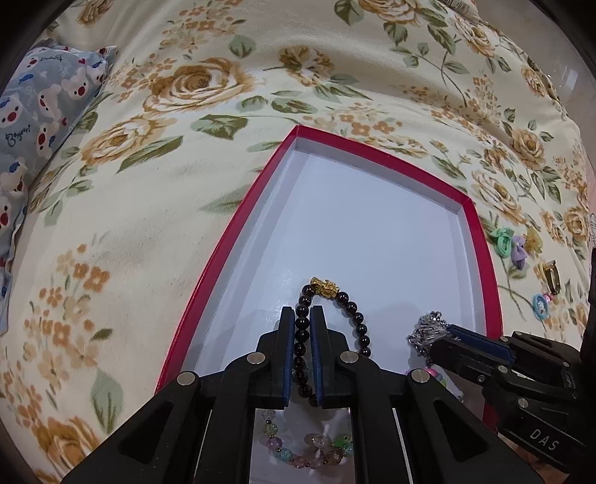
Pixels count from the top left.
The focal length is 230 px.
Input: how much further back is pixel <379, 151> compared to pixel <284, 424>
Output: 10.8 centimetres
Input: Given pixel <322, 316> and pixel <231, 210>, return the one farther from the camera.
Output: pixel <231, 210>
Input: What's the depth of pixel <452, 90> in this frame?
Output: 33.1 centimetres
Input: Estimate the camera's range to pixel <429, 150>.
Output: 29.4 centimetres
